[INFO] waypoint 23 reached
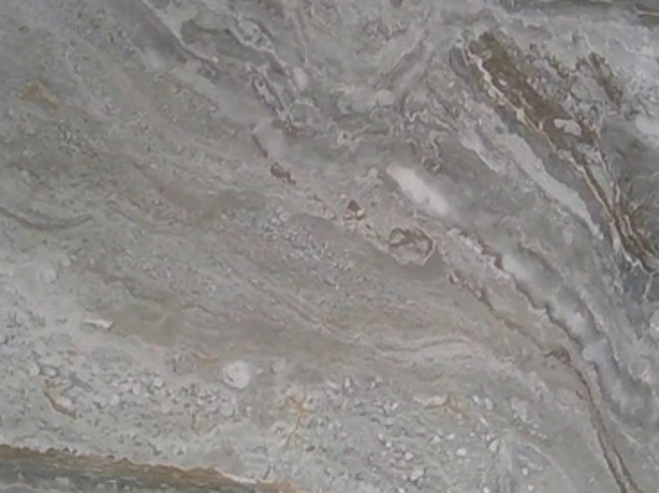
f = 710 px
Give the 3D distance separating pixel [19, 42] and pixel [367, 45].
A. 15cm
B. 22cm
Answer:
A. 15cm
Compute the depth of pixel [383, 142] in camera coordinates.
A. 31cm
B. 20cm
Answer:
A. 31cm
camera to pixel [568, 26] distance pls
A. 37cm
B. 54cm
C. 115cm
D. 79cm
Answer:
A. 37cm
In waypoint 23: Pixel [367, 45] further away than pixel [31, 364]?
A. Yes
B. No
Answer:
A. Yes
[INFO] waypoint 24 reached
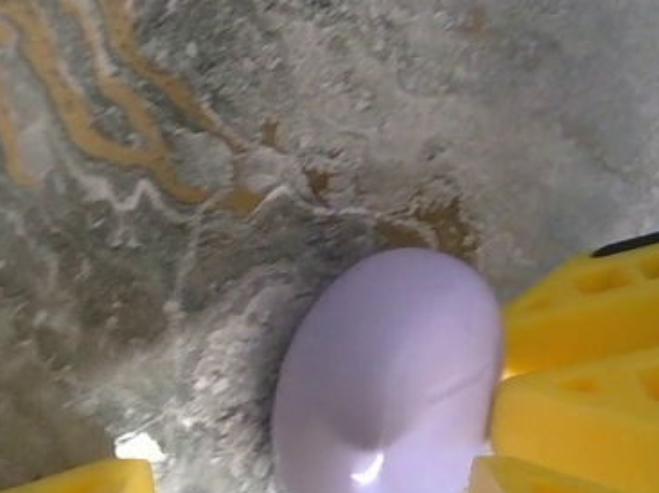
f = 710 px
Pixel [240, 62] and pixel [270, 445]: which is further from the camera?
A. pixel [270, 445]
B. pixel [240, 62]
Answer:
A. pixel [270, 445]
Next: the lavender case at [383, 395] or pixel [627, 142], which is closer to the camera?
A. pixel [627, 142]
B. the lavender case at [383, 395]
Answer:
B. the lavender case at [383, 395]
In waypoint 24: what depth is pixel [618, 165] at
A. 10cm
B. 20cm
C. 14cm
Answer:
B. 20cm
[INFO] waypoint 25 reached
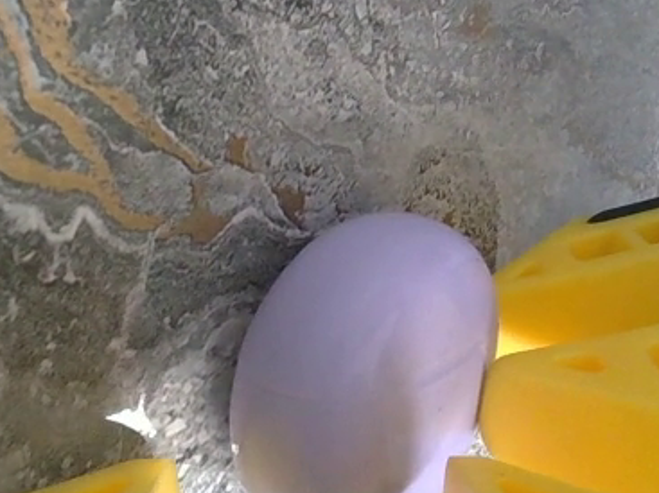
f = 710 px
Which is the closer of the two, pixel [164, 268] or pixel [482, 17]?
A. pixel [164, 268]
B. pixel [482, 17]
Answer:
A. pixel [164, 268]
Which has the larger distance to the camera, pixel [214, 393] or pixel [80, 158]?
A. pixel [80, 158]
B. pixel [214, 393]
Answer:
B. pixel [214, 393]
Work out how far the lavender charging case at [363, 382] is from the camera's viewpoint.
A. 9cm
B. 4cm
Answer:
A. 9cm
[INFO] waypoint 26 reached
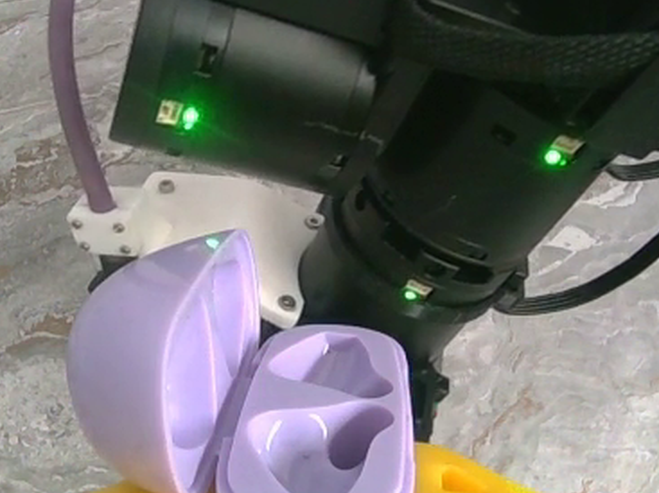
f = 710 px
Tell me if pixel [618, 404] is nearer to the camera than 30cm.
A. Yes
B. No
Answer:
B. No
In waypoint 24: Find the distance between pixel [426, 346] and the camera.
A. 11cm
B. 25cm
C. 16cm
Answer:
A. 11cm
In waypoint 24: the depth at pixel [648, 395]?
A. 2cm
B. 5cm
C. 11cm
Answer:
C. 11cm
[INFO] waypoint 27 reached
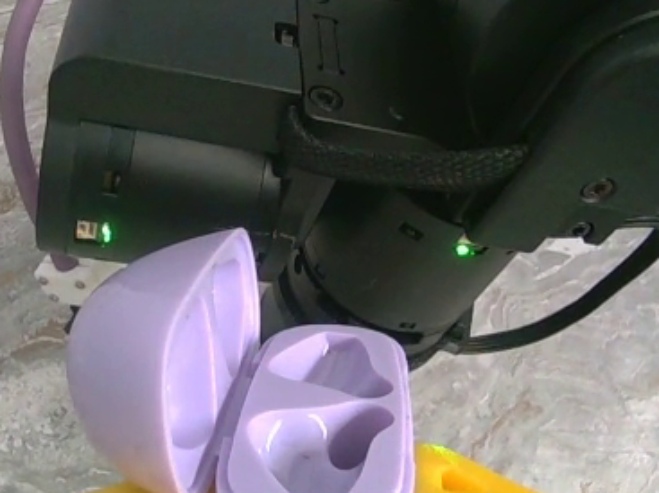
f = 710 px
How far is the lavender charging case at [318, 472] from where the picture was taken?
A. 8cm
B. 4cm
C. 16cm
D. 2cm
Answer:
A. 8cm
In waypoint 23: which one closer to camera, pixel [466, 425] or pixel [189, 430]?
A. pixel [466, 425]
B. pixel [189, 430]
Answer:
B. pixel [189, 430]
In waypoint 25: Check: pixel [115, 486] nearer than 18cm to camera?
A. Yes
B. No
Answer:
A. Yes
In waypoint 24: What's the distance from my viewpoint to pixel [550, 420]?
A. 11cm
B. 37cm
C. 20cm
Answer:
A. 11cm
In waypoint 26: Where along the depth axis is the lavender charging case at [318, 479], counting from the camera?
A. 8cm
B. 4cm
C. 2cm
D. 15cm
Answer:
A. 8cm
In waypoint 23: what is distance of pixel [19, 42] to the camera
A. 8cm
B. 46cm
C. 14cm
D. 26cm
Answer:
D. 26cm
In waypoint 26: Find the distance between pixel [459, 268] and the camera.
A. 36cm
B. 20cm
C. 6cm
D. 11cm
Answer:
B. 20cm
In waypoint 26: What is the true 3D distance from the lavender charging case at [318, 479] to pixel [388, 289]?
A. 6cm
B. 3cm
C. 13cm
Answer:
C. 13cm
